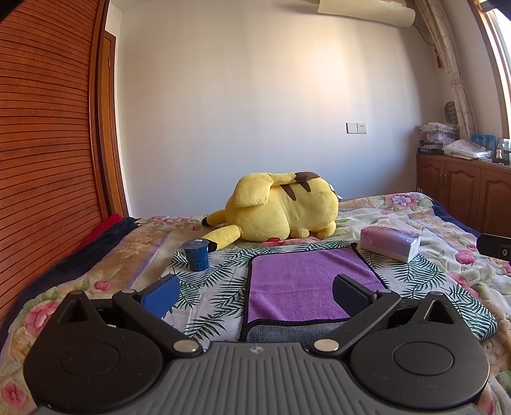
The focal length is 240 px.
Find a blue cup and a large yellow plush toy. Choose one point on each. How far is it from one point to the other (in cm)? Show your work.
Blue cup: at (195, 248), depth ≈ 53.1 cm
Large yellow plush toy: at (267, 205), depth ≈ 71.8 cm
Difference in the image plane ≈ 20.2 cm
Depth difference = 71.8 − 53.1 = 18.7 cm
Distance = √(difference in the image plane² + depth difference²) = √(20.2² + 18.7²) = 27.5 cm
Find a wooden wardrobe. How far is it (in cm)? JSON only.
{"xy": [57, 222], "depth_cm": 53.1}
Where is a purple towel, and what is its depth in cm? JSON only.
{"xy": [290, 287], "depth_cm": 44.8}
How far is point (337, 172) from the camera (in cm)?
167.5
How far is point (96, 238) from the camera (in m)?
0.661
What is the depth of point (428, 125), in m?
1.365
